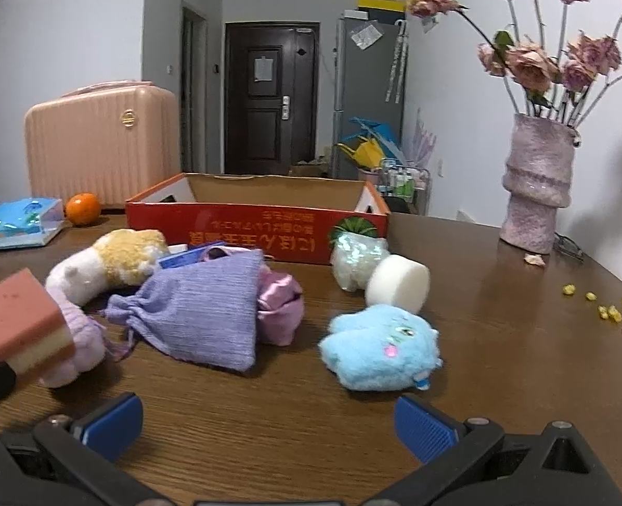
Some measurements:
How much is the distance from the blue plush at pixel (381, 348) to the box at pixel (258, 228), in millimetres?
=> It comes to 248 millimetres.
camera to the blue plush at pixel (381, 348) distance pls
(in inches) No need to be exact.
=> Looks like 10 inches.
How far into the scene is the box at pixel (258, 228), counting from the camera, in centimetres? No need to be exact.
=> Looks like 46 centimetres.
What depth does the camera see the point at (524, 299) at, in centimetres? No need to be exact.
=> Around 44 centimetres.
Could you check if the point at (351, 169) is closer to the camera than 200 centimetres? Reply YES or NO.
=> NO
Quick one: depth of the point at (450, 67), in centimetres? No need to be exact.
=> 175 centimetres, roughly.
